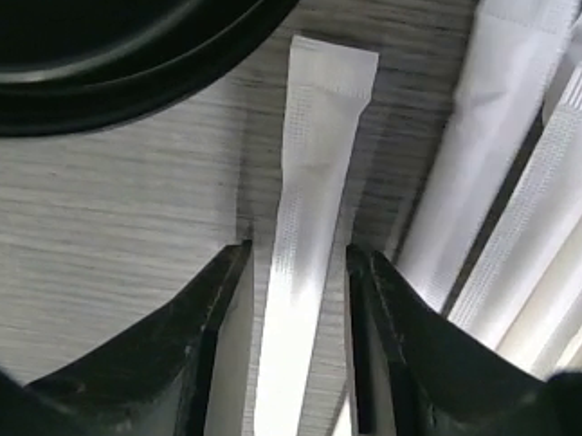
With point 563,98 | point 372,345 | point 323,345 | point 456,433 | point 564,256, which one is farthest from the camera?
point 323,345

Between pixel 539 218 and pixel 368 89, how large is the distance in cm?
4.3

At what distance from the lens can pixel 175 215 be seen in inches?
5.99

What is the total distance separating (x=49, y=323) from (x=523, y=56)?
0.428 ft

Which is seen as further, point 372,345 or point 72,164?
point 72,164

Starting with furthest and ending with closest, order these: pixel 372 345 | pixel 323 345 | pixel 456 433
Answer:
pixel 323 345, pixel 372 345, pixel 456 433

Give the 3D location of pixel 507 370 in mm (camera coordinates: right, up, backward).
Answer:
(25, -18, -82)

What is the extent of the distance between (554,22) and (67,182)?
0.329ft

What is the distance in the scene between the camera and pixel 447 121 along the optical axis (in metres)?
0.13

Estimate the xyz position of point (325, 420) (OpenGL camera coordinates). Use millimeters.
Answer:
(9, -55, -194)

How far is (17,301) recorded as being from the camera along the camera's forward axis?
17.6 cm

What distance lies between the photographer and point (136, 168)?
145 mm

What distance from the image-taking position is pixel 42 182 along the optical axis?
150 millimetres

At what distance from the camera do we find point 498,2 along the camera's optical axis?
0.11 meters

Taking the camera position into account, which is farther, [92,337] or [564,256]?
[92,337]

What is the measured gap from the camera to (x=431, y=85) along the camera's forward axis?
0.12m

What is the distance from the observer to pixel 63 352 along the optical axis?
0.19 metres

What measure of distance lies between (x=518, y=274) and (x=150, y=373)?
0.09 metres

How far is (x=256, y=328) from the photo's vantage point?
0.568ft

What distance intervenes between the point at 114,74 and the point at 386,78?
61mm

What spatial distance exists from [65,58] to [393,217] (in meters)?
0.08

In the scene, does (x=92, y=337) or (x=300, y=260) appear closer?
(x=300, y=260)

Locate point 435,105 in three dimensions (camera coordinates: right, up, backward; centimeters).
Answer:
(2.6, 2.1, -12.8)
